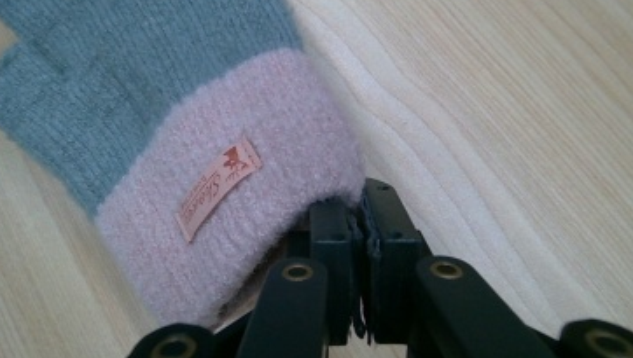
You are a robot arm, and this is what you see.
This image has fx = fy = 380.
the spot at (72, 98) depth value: 0.165 meters
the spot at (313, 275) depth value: 0.068 meters
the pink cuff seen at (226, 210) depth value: 0.104 meters
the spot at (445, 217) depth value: 0.171 meters
